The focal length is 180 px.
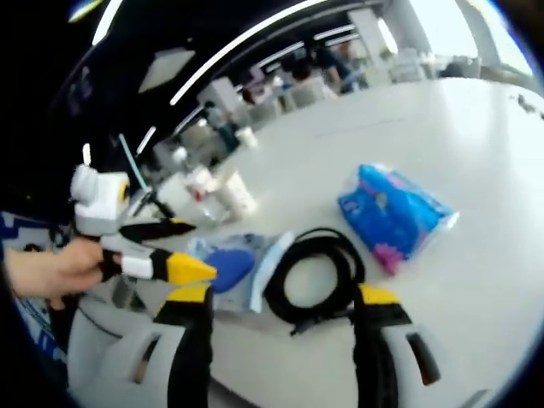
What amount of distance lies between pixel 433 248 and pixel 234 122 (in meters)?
3.758

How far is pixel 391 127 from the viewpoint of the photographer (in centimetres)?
33.1

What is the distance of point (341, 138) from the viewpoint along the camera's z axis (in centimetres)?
40.5

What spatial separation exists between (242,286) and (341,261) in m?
0.115

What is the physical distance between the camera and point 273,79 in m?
2.970

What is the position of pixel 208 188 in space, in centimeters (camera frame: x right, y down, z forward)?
(-12.7, -3.1, 34.8)

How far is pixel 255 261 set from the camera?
21.8 centimetres

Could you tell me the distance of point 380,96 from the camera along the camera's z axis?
0.559 m

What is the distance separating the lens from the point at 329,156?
36.7cm

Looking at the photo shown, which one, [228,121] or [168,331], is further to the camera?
[228,121]

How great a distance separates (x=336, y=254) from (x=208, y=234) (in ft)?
0.932

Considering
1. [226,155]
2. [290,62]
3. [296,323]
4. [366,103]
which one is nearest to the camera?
[296,323]

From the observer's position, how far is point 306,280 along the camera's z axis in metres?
0.181

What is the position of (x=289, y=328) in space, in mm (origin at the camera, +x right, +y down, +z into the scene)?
(16, 121, 147)

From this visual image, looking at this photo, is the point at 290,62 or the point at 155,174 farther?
the point at 155,174

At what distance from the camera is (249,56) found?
134.21 inches

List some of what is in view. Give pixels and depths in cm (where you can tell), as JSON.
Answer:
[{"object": "black cable", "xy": [313, 273]}, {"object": "tissue pack", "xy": [392, 213], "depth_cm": 16.3}, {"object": "bag", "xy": [255, 266]}]

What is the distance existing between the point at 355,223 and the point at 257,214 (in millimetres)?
187
